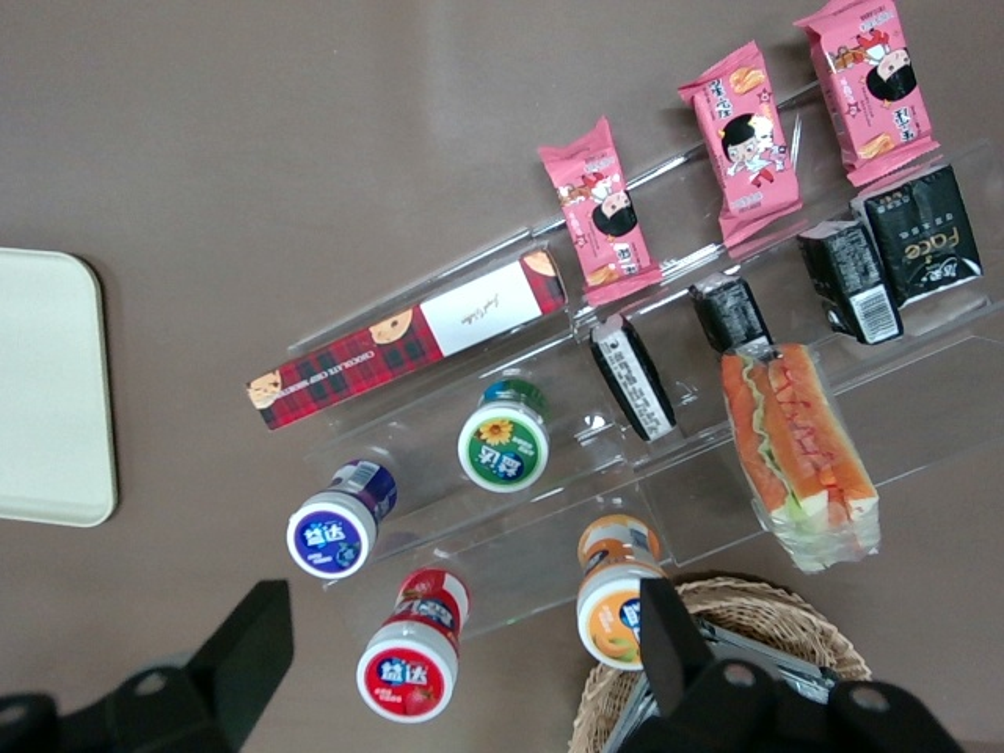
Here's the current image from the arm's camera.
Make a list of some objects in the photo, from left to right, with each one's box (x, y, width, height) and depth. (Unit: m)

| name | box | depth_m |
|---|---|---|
| white plastic tray | [0, 248, 116, 279] | 0.587 |
| red plaid cookie box | [246, 249, 320, 181] | 0.400 |
| clear acrylic display stand | [290, 86, 714, 556] | 0.497 |
| pink snack packet | [538, 116, 124, 190] | 0.422 |
| wicker basket | [569, 576, 302, 177] | 0.517 |
| black snack pouch | [590, 314, 86, 127] | 0.371 |
| pink snack packet | [679, 42, 123, 204] | 0.404 |
| black snack pouch | [689, 273, 83, 83] | 0.359 |
| wrapped sandwich | [722, 344, 158, 229] | 0.269 |
| pink snack packet | [795, 0, 145, 187] | 0.391 |
| black snack pouch | [797, 221, 107, 124] | 0.348 |
| black snack pouch | [853, 165, 129, 141] | 0.361 |

